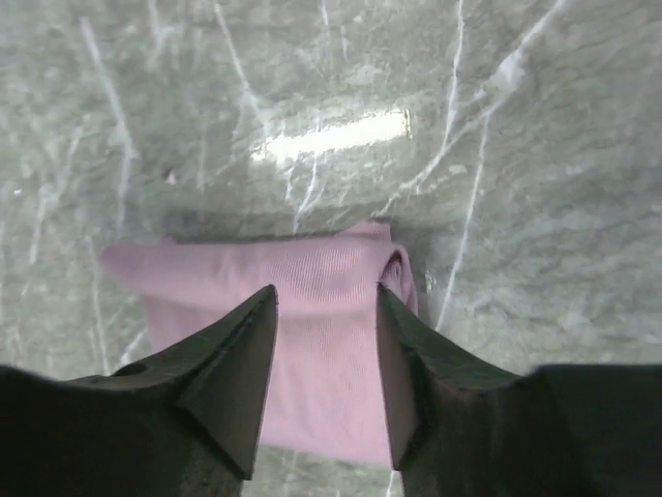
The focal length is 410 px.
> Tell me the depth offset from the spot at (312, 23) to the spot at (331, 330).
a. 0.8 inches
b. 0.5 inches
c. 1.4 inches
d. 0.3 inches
c
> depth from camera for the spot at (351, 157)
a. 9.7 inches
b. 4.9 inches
a
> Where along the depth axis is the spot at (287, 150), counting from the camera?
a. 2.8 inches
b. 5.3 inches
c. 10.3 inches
c
